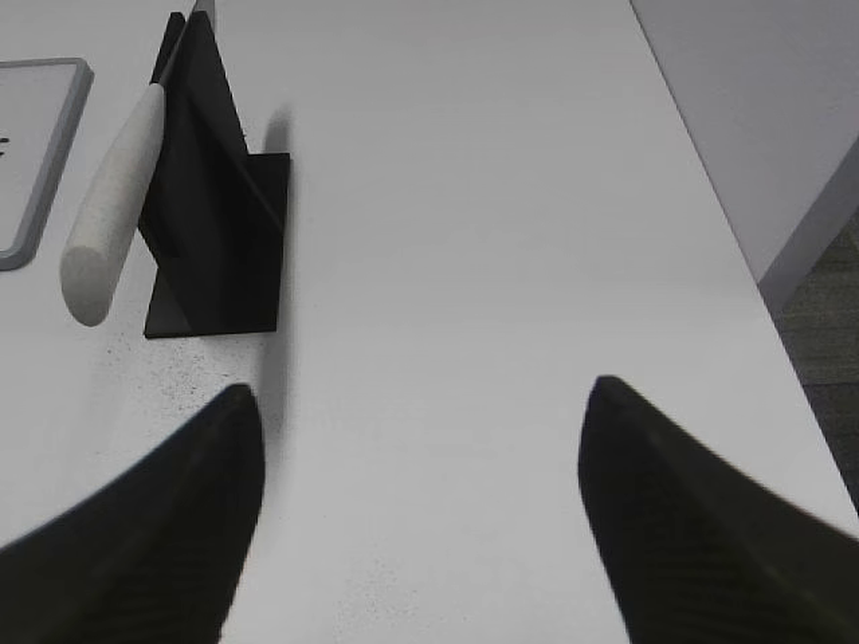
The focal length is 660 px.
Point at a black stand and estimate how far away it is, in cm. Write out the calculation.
Position in the image: (212, 215)
Edges: (203, 334), (223, 70)
Size in pixels = sqrt((223 - 203)^2 + (334 - 70)^2) = 265 px
Real size ≈ 16.5 cm
Distance = focal length * real size / size in pixels = 660 * 16.5 / 265 = 41.1 cm
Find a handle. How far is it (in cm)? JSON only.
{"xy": [102, 234], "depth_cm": 25.0}
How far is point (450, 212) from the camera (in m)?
0.456
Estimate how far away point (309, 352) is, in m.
0.392
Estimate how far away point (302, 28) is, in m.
0.585
